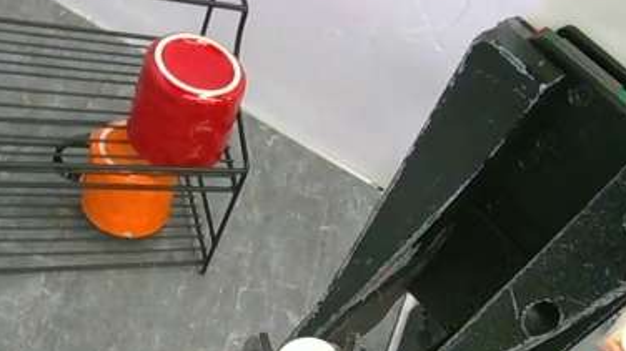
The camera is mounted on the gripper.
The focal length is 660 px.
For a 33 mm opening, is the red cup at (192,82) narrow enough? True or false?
false

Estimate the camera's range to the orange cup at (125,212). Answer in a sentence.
Measured from the camera, the orange cup at (125,212) is 632 mm away.

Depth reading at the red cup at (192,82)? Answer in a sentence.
The distance between the lens and the red cup at (192,82) is 514 mm.

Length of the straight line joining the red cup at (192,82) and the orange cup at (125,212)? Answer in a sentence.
The Euclidean distance from the red cup at (192,82) to the orange cup at (125,212) measures 174 mm.

